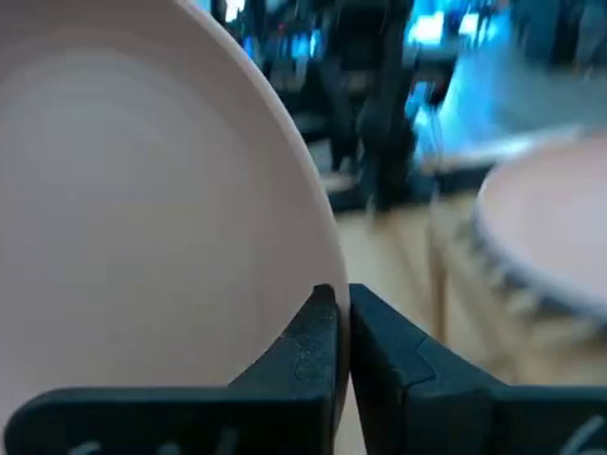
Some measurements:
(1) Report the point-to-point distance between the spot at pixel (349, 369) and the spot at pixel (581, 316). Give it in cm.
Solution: 16.0
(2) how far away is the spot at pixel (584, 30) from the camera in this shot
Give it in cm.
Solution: 333.6
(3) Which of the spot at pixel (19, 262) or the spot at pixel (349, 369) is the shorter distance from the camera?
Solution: spot at pixel (349, 369)
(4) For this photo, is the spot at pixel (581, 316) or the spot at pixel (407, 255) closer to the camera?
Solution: spot at pixel (581, 316)
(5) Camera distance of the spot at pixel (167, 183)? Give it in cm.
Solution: 12.9
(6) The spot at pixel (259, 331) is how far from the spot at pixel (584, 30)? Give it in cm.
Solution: 429.2
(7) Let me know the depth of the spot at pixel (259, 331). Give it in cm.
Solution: 12.9
